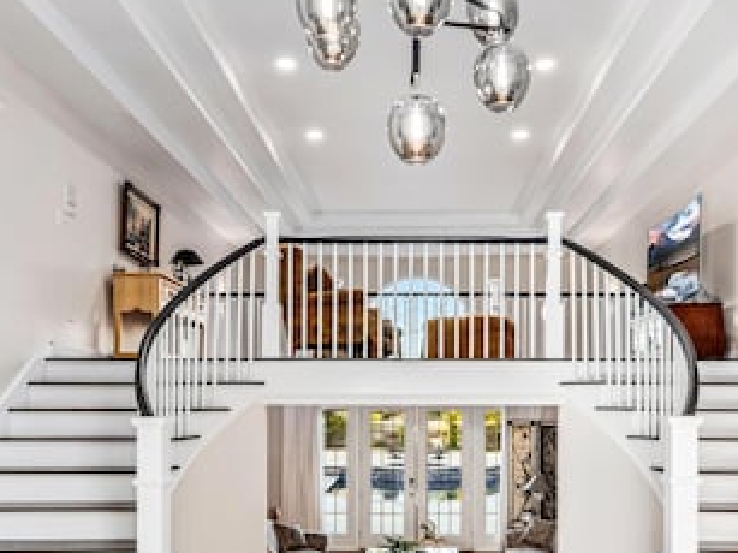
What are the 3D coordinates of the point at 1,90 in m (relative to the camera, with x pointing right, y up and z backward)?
(-2.23, 1.12, -5.29)

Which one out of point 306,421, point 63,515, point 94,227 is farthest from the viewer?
point 306,421

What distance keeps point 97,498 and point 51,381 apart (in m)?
1.33

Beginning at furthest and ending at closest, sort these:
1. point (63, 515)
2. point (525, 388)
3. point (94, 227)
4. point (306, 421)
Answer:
point (306, 421) → point (94, 227) → point (525, 388) → point (63, 515)

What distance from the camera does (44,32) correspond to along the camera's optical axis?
4.82 m

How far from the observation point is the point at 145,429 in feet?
12.8

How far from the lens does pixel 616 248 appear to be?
35.4 feet

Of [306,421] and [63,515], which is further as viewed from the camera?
[306,421]

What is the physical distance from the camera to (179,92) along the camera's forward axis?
6.14 meters

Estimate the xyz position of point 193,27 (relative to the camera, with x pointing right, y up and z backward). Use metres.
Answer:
(-1.10, 1.56, -5.44)

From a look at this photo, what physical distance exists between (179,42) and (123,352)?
9.05 feet

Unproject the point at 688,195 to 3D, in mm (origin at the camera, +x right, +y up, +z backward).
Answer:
(3164, 787, -8061)

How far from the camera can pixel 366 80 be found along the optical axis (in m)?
6.60

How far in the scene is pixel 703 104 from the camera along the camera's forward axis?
19.1 ft

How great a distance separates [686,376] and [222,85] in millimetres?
4065

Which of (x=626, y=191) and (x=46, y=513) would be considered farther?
(x=626, y=191)

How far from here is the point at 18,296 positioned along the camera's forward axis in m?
5.58

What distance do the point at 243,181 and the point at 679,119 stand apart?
440 cm

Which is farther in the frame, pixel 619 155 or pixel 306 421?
pixel 306 421

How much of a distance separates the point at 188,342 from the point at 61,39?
187 centimetres

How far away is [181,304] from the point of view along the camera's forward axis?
4836 millimetres

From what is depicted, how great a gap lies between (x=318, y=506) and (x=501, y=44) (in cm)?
917

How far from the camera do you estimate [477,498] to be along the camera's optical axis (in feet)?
36.5
